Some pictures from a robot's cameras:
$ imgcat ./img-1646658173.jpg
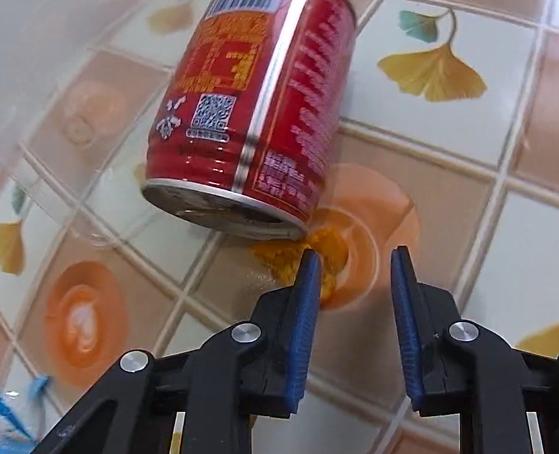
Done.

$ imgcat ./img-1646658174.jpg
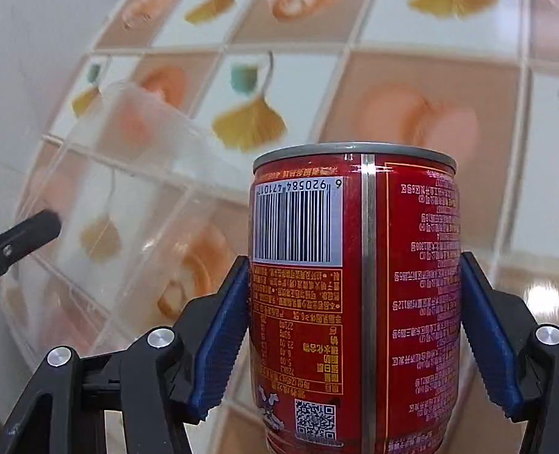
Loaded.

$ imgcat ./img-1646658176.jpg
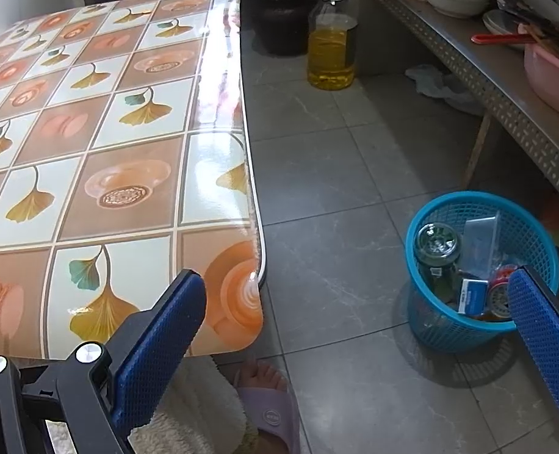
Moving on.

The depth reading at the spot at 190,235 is 9 inches.
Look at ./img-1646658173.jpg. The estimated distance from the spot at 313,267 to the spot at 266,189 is 1 inch.
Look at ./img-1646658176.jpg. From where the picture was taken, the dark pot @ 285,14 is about 45 inches away.
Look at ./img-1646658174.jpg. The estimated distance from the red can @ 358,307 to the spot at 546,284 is 4 inches.
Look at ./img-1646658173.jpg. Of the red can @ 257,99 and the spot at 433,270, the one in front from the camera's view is the red can @ 257,99.
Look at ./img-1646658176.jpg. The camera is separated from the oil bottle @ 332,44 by 42 inches.
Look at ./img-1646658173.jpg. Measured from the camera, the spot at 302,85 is 4 inches away.
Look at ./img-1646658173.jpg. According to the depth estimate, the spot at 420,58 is 6 inches from the camera.
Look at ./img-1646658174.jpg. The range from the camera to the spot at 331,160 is 3 inches.
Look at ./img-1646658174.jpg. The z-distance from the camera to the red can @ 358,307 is 3 inches.
